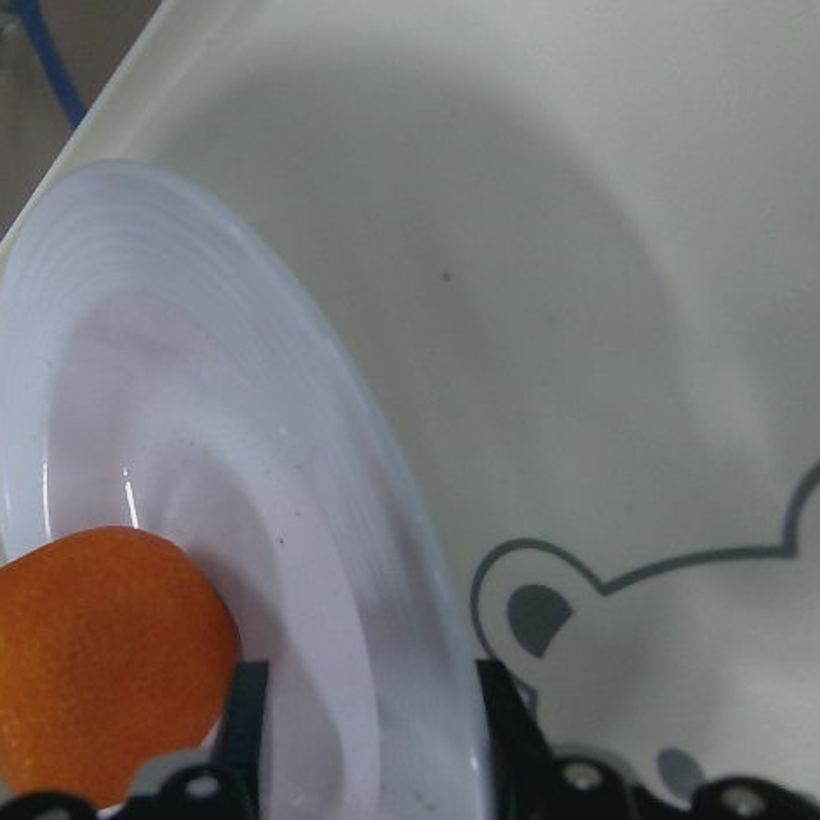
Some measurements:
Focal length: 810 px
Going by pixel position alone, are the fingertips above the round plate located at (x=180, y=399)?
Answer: No.
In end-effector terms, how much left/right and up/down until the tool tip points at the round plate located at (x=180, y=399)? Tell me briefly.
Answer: Shift it 4.4 centimeters to the left and 5.7 centimeters up.
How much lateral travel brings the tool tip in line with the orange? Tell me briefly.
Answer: 6.2 centimeters to the left, approximately.
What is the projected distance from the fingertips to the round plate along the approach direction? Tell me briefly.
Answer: 5.5 centimeters.
